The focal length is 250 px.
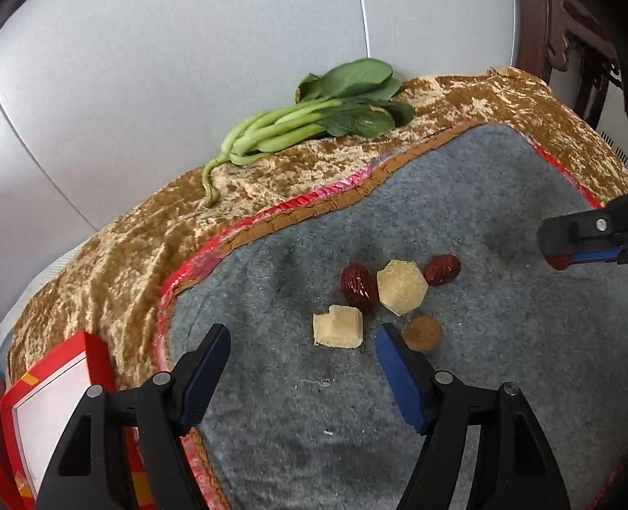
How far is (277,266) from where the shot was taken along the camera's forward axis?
0.156 meters

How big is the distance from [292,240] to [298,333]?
0.059 meters

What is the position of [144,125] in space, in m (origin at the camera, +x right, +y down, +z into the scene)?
(-0.166, -0.130, 0.186)

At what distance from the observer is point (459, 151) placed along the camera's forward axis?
0.186m

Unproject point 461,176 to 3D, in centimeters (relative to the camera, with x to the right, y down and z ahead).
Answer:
(11.9, -6.4, 17.3)

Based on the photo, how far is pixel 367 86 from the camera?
0.194m

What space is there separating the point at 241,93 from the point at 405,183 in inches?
7.21

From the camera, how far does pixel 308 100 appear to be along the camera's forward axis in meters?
0.230

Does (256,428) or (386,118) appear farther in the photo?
(386,118)

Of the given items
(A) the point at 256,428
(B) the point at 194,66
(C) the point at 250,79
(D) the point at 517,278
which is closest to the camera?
(A) the point at 256,428

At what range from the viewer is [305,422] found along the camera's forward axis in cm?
11.7

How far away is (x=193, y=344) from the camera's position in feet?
0.431

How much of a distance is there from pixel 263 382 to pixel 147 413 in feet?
0.276

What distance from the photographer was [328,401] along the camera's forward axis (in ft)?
0.400

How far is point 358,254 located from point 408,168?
0.086 metres

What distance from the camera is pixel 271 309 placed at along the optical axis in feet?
0.478

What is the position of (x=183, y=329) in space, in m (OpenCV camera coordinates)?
(-0.080, 0.046, 0.137)

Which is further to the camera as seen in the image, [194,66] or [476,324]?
[194,66]

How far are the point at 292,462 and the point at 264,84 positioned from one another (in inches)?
12.30

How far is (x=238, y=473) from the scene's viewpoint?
9.7cm

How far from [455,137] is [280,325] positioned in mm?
220

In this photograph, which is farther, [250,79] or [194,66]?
[250,79]

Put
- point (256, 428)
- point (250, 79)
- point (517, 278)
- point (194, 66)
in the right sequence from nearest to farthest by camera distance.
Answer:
1. point (256, 428)
2. point (517, 278)
3. point (194, 66)
4. point (250, 79)
